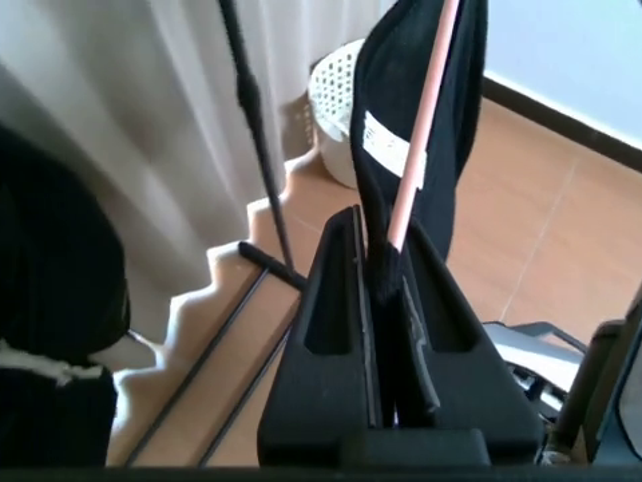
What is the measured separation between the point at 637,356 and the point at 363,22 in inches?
50.45

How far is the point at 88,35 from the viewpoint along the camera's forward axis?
1.909ft

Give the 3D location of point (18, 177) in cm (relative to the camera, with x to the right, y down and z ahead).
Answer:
(-32.3, -6.8, 47.5)

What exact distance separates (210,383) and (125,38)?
953 mm

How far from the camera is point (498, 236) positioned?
4.769 feet

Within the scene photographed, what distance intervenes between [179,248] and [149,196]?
256 mm

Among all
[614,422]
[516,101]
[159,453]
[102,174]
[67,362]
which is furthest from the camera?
[516,101]

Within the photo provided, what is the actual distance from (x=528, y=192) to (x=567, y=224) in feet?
0.562

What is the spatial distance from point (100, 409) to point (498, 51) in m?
1.629

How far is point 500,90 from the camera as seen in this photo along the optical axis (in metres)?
1.649

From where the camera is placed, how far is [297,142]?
4.926 ft

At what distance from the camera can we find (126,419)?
4.032ft

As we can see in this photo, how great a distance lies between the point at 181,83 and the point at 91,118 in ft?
0.590

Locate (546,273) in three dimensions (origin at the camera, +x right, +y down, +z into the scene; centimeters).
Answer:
(73.7, 10.7, 138.3)

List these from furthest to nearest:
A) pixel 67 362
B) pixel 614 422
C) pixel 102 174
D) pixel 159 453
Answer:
pixel 159 453 → pixel 102 174 → pixel 67 362 → pixel 614 422

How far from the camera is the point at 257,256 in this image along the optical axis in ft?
4.668

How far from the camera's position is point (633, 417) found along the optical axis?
36.2 centimetres

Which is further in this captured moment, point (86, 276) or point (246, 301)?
point (246, 301)

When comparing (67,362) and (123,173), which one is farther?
(123,173)

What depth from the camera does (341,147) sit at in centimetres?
128.1

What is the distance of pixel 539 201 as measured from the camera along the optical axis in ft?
4.931

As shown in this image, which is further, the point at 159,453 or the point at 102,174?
the point at 159,453

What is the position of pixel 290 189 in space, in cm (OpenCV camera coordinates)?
(-10.6, -18.4, 156.0)
